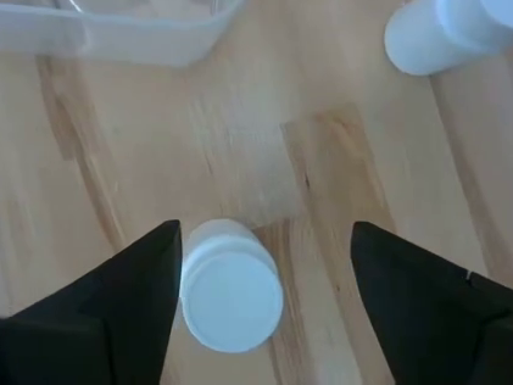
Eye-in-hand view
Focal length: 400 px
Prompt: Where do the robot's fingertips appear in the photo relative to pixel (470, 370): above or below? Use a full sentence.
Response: In the photo, the robot's fingertips are above pixel (470, 370).

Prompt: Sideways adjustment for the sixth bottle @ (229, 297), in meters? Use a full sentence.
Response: The TCP must translate sideways to align with the sixth bottle @ (229, 297), by 0.011 meters left.

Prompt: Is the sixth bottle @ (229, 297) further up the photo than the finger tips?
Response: No.

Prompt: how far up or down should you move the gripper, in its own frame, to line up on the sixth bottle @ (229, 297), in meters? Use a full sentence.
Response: The up/down offset of the sixth bottle @ (229, 297) from the tool axis, in the gripper's frame, is 0.045 meters down.

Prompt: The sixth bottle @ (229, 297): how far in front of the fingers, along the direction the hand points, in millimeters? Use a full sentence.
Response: The gripper's remaining advance to be level with the sixth bottle @ (229, 297) is 33 millimeters.

